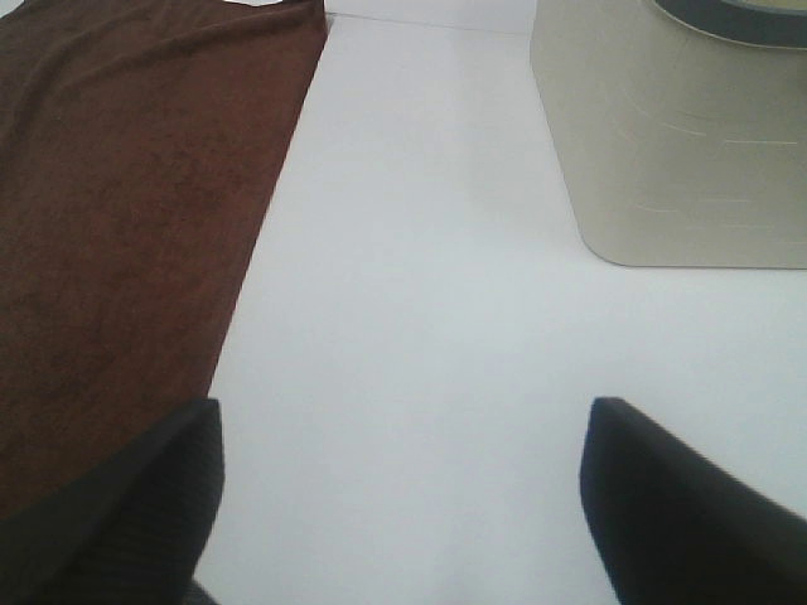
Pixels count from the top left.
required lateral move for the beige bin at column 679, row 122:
right
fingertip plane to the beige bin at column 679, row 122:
27.1 cm
